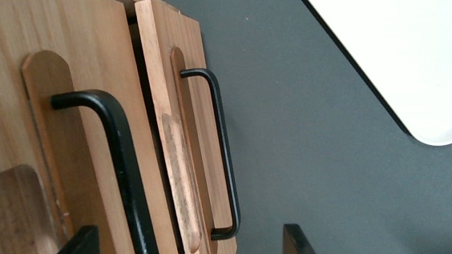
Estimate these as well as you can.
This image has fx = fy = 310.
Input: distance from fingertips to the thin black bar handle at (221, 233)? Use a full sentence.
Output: From the fingertips, the distance to the thin black bar handle at (221, 233) comes to 15.9 centimetres.
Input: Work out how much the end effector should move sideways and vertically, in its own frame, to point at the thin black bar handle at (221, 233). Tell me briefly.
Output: Move the gripper 2.2 centimetres right and 7.3 centimetres down.
